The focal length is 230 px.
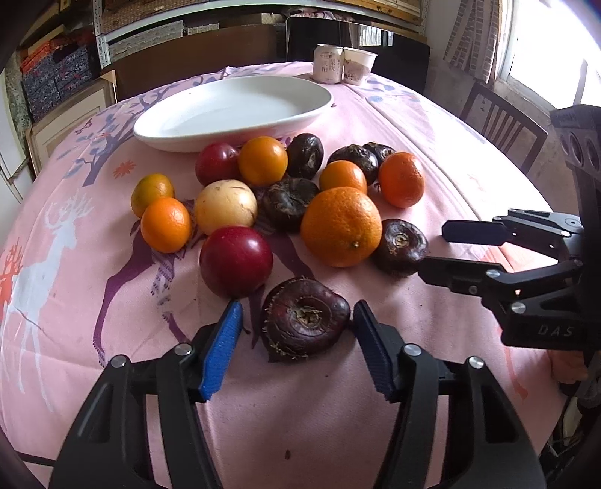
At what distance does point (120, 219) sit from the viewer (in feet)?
0.527

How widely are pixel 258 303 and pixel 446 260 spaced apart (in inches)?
4.36

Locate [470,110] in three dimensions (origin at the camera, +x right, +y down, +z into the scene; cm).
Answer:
(67.2, -53.1, 58.4)

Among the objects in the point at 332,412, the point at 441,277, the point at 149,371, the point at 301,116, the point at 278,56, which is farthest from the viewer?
the point at 278,56

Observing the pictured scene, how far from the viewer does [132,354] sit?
102 mm

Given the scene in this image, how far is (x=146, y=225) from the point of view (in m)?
0.123

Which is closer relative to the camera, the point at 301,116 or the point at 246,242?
the point at 246,242

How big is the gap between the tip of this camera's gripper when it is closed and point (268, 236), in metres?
0.054

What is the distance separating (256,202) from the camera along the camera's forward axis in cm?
15.2

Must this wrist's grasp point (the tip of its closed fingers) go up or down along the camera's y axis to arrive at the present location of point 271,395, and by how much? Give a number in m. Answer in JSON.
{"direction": "down", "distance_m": 0.039}

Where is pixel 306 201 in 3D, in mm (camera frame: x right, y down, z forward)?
(6, -31, 150)

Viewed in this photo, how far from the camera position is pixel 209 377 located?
2.60 inches

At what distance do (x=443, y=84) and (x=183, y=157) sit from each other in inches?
66.07

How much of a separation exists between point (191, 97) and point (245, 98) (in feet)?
0.303

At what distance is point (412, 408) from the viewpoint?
4.5 cm

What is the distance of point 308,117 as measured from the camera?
191mm

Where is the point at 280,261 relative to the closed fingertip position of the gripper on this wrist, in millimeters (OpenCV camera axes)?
(-10, -26, 15)

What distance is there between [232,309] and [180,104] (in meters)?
0.341

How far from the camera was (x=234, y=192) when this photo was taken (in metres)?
0.139

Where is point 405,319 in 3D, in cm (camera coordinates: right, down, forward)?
(6.5, 4.3, 12.3)

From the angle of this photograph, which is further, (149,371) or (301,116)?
(301,116)

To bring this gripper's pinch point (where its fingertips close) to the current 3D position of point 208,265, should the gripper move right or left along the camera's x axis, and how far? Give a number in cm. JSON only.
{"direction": "left", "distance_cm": 4.4}

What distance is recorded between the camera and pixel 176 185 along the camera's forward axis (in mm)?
185

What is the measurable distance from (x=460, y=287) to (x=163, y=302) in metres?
0.174

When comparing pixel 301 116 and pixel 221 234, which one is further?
pixel 301 116

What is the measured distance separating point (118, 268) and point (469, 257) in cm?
27.2

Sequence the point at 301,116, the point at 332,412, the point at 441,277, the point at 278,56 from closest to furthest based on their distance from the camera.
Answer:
the point at 332,412, the point at 441,277, the point at 301,116, the point at 278,56
